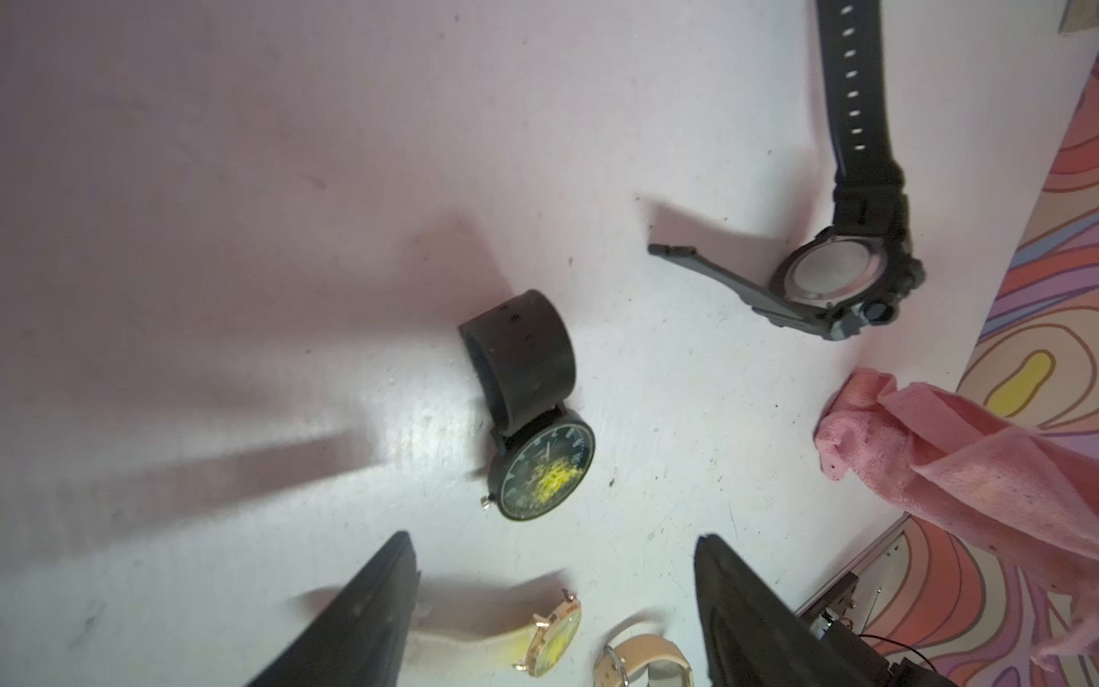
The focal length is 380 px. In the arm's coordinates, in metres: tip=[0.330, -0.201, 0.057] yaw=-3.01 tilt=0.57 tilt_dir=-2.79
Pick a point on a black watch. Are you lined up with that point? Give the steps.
Black watch: pixel (545, 469)
Spot straight below the gripper: (496, 477)
Error right in the picture ≈ 0.018 m
Error up in the picture ≈ -0.003 m
Picture right, in the arm's axes = (cos(yaw), sin(yaw)) = (cos(-3.01), sin(-3.01)) = (-0.991, -0.131)
Picture up, in the arm's axes = (-sin(yaw), cos(yaw)) = (0.131, -0.991)
Move = error right * picture right + error up * picture up = 0.018 * (-0.991, -0.131) + (-0.003) * (0.131, -0.991) = (-0.018, 0.001) m
Goal = tip + move = (0.330, -0.201) + (-0.018, 0.001) = (0.312, -0.200) m
Length of the move = sqrt((-0.018)^2 + 0.001^2) = 0.018 m
Lined up (within 0.02 m)? 0.018 < 0.02, so yes
